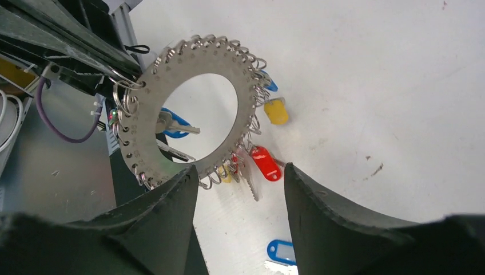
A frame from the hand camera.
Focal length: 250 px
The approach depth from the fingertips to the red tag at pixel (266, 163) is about 89 mm.
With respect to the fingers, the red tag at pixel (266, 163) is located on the right.
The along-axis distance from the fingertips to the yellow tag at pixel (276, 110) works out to 142 mm.
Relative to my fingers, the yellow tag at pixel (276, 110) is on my right.
